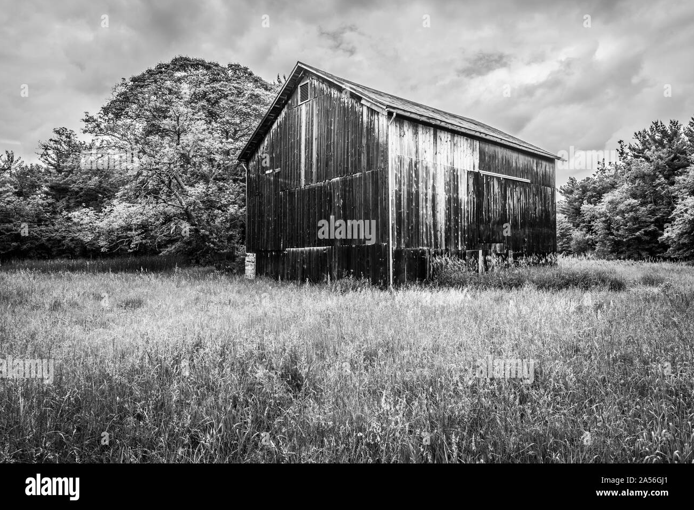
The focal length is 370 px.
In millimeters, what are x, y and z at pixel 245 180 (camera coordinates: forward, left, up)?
(19730, 5423, 3989)

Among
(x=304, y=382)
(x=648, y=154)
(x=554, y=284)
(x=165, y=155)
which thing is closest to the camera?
(x=304, y=382)

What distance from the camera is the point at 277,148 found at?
16326 millimetres

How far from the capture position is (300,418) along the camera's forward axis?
110 inches

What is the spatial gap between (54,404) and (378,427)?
2.73 m

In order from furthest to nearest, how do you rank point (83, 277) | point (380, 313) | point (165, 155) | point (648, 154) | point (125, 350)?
point (648, 154), point (165, 155), point (83, 277), point (380, 313), point (125, 350)

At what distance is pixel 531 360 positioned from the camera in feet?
12.4

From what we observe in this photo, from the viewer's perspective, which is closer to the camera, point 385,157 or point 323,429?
point 323,429

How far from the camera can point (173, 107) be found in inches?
753

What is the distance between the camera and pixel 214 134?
1903cm

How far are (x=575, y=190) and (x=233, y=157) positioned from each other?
47.0m

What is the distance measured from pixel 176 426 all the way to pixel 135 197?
19.6 m

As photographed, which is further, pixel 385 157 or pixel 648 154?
pixel 648 154

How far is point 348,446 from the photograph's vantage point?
248cm

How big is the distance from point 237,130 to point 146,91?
5112mm

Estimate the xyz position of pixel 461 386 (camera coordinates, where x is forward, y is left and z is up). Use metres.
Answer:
(3.06, -0.95, -1.09)

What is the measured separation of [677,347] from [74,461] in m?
6.07

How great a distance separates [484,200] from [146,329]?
520 inches

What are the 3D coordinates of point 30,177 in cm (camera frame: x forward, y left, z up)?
(3563, 3059, 752)

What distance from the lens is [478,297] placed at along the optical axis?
889 centimetres

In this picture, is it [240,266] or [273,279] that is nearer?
[273,279]

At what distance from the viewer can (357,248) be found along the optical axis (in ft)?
42.6

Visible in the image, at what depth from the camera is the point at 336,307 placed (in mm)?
7480
